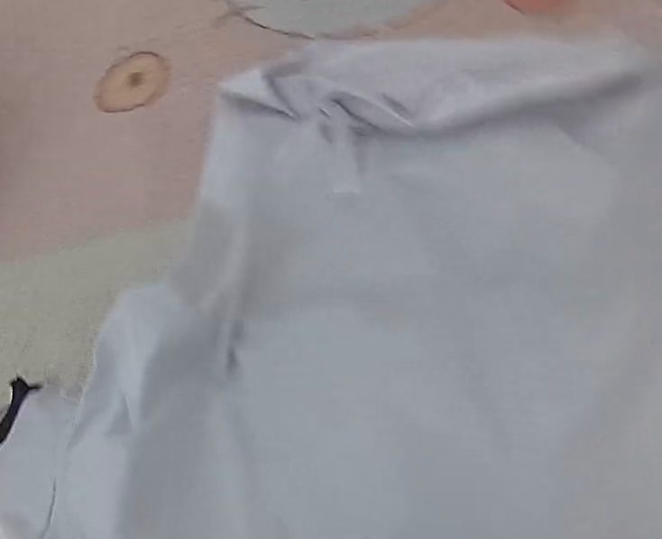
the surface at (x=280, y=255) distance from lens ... 23.9cm.
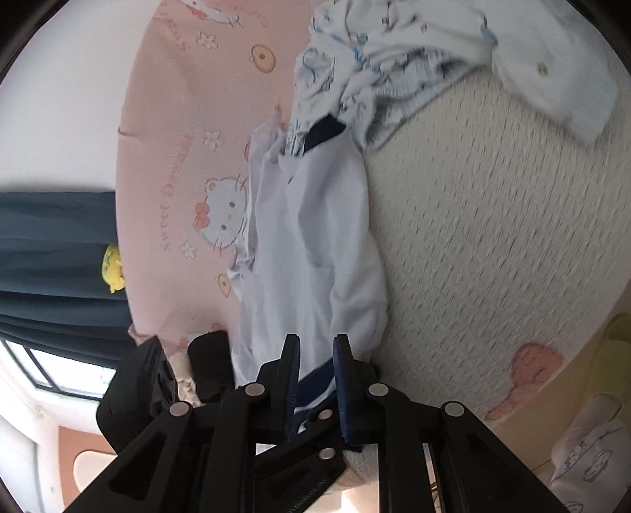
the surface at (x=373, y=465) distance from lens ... 15.4cm.
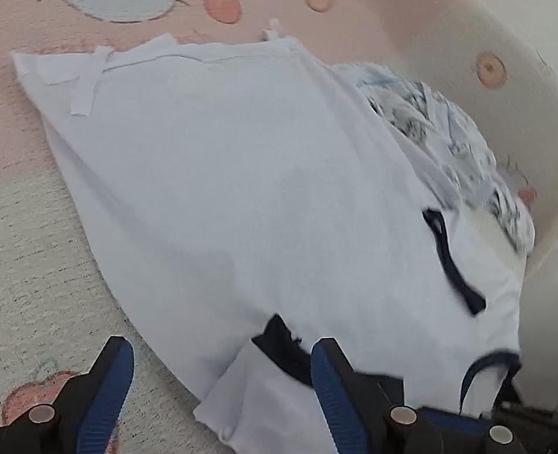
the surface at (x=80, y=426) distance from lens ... 6.2cm.
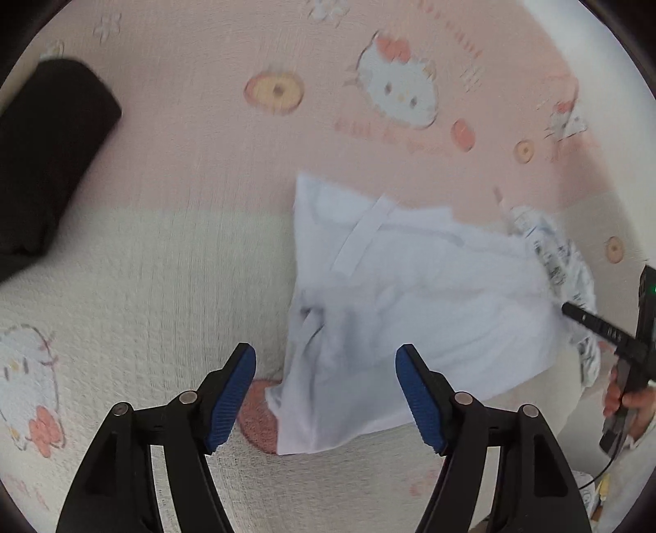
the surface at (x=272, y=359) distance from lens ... 16.9cm.
